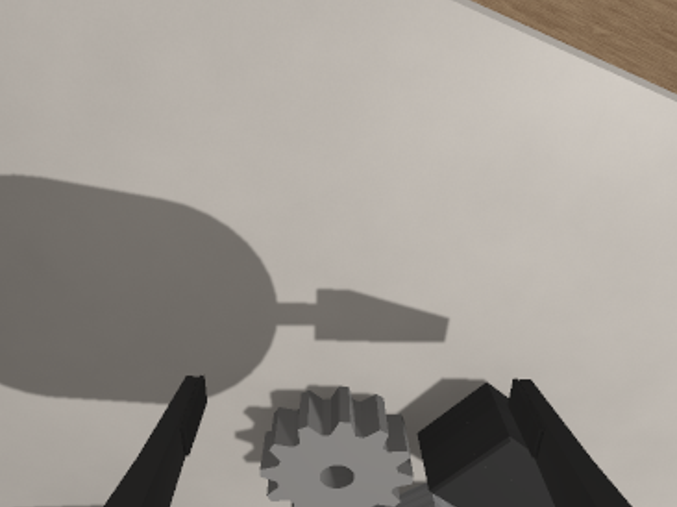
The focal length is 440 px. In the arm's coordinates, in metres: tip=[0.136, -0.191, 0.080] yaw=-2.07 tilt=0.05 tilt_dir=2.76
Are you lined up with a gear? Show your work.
Gear: at (335, 445)
Going straight down, the gripper lands at: (354, 332)
Error right in the picture ≈ -0.006 m
Error up in the picture ≈ -0.037 m
Picture right, in the arm's axes = (cos(yaw), sin(yaw)) = (cos(-2.07), sin(-2.07)) = (-0.479, -0.878)
Picture up, in the arm's axes = (-sin(yaw), cos(yaw)) = (0.878, -0.479)
Move = error right × picture right + error up × picture up = -0.006 × (-0.479, -0.878) + (-0.037) × (0.878, -0.479) = (-0.030, 0.023) m
New position = tip + move = (0.136, -0.191) + (-0.030, 0.023) = (0.106, -0.168) m
Length of the move = √((-0.030)² + 0.023²) = 0.038 m
Lined up (within 0.02 m)? 0.038 ≥ 0.02, so no
